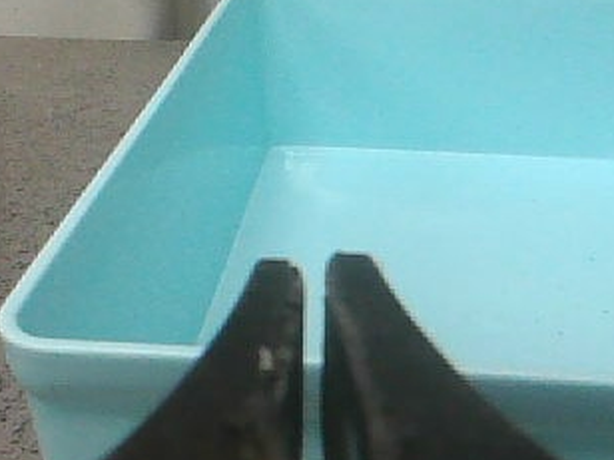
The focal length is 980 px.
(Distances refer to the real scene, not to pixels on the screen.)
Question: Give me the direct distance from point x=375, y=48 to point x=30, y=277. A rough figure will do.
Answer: Approx. 28 centimetres.

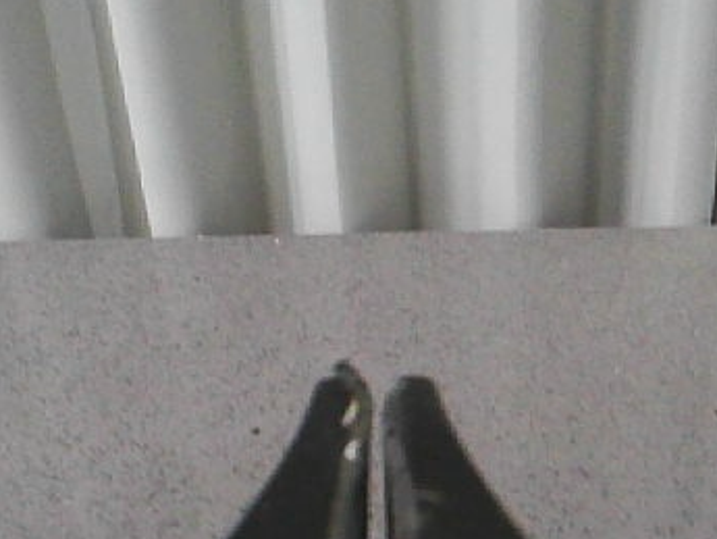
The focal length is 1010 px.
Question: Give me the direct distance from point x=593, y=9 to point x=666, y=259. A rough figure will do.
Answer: Approx. 17 centimetres.

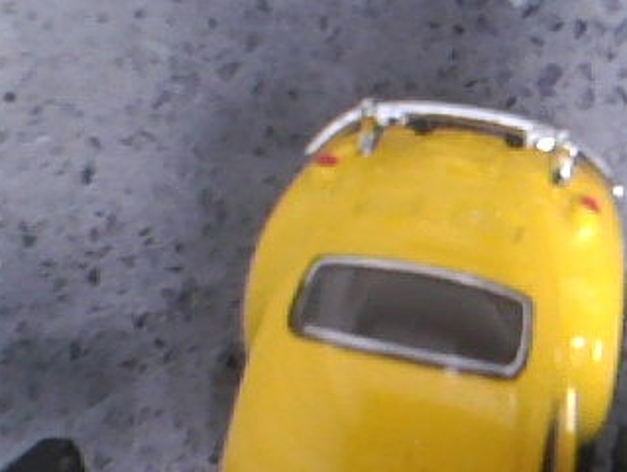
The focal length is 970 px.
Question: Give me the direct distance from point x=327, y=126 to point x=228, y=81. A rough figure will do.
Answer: Approx. 2 centimetres.

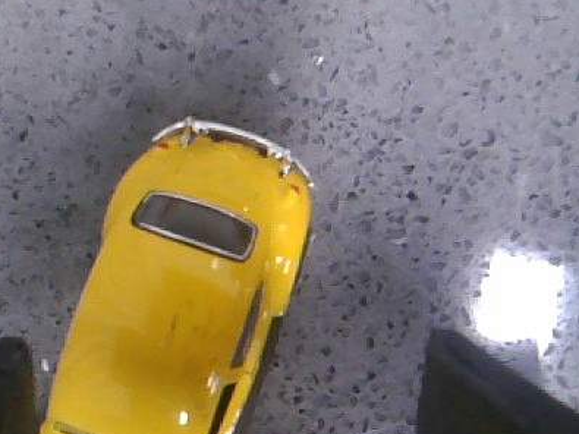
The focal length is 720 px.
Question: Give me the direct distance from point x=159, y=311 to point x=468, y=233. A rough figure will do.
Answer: Approx. 8 centimetres.

